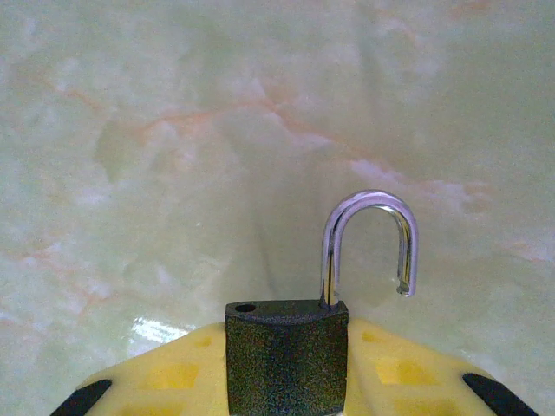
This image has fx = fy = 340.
Prompt: Point [415, 309] or the dark grey padlock at [286, 347]: which one is nearer the camera?
Response: The dark grey padlock at [286, 347] is closer to the camera.

Prompt: camera to point [446, 97] distance pls
Give it in m.
Response: Approximately 0.099 meters.

Prompt: Camera distance of point [17, 378] in m?
Response: Looks like 0.118 meters.

Prompt: Please report the distance between the lens and point [434, 334]. Give it in m.
Response: Depth: 0.101 meters.

